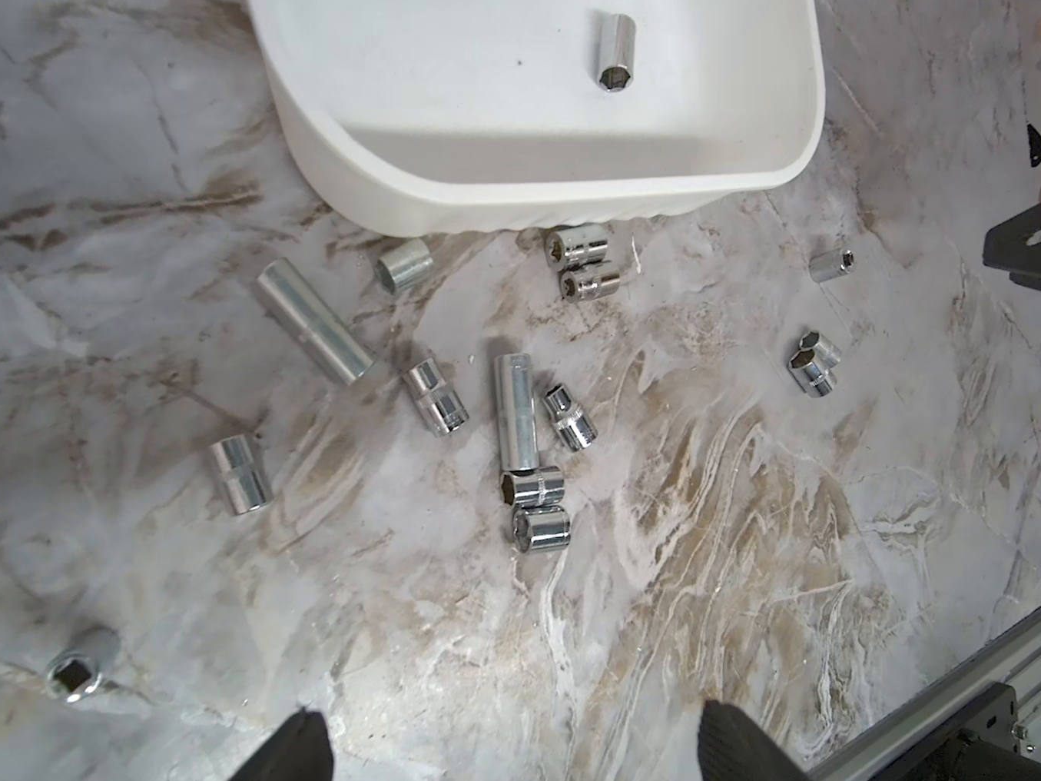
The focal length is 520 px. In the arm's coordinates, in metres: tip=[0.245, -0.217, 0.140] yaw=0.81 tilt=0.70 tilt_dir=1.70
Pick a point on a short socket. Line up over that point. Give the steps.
Short socket: at (542, 526)
Spot straight below the gripper: (367, 592)
Error right in the picture ≈ 0.070 m
Error up in the picture ≈ 0.022 m
Picture right, in the arm's axes = (cos(yaw), sin(yaw)) = (cos(0.81), sin(0.81)) = (0.689, 0.724)
Picture up, in the arm's axes = (-sin(yaw), cos(yaw)) = (-0.724, 0.689)
Move = error right · picture right + error up · picture up = 0.070 · (0.689, 0.724) + 0.022 · (-0.724, 0.689) = (0.032, 0.066) m
New position = tip + move = (0.245, -0.217) + (0.032, 0.066) = (0.277, -0.151) m
Length of the move = √(0.032² + 0.066²) = 0.073 m
Lined up already (within 0.02 m)? 0.073 ≥ 0.02, so no
